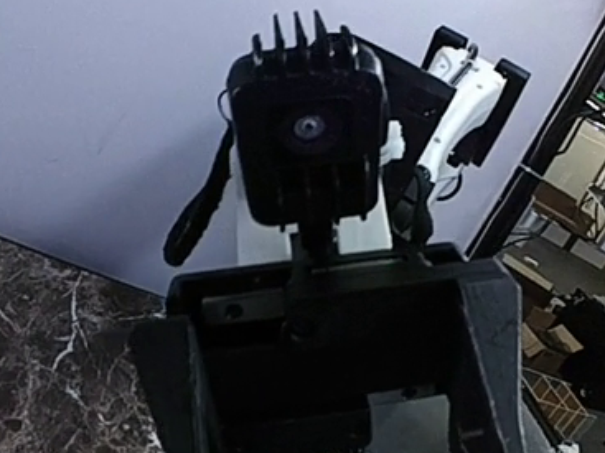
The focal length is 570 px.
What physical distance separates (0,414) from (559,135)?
2.538 feet

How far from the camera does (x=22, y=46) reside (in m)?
0.641

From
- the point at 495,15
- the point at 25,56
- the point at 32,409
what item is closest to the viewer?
the point at 32,409

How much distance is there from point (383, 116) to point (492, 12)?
0.648 meters

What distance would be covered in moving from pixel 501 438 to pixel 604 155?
191.08 inches

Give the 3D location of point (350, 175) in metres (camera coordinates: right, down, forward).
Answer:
(0.013, -0.014, 0.156)

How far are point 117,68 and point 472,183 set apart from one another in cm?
51.2

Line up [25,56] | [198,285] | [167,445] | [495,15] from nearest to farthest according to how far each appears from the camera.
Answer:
[167,445], [198,285], [25,56], [495,15]

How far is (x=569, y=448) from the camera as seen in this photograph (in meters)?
0.787

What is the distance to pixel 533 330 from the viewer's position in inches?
134.92

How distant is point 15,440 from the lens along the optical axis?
0.414 metres

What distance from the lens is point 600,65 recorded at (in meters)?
0.718

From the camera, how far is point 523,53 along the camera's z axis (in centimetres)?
71.6

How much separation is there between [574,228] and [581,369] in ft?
9.178

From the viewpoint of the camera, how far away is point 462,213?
814 mm

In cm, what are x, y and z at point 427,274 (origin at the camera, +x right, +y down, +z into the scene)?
(3.9, 1.5, 17.5)

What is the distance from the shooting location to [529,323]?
349.5 centimetres

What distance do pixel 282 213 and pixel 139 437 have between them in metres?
0.410

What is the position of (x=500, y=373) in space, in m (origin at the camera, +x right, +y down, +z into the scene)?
(0.053, 0.039, 0.143)

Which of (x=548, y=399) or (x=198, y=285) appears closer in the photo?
(x=198, y=285)

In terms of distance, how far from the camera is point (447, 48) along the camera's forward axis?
18.24 inches

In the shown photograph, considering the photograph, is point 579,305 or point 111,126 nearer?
point 111,126

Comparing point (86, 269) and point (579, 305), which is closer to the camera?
point (86, 269)
